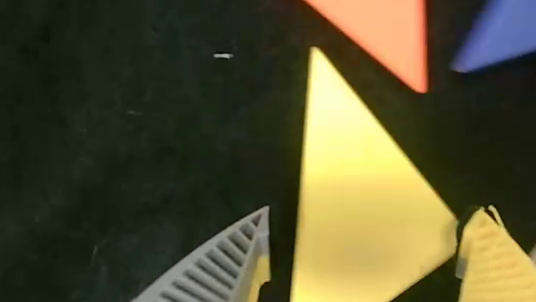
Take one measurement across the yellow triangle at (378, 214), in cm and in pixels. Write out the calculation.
True span ≈ 4.4 cm
Edges: (298, 208), (454, 221)
Span in the image = √((454 − 298)² + (221 − 208)²) = 157 px
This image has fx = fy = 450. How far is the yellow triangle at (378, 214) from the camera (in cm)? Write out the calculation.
Depth = focal length × true span ÷ span in the image = 450 × 4.4 ÷ 157 = 12.6 cm
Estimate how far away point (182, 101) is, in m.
0.12
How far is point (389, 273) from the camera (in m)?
0.13
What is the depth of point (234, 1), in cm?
11.1
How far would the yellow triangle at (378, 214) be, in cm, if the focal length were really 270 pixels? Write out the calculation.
Depth = focal length × true span ÷ span in the image = 270 × 4.4 ÷ 157 = 7.6 cm
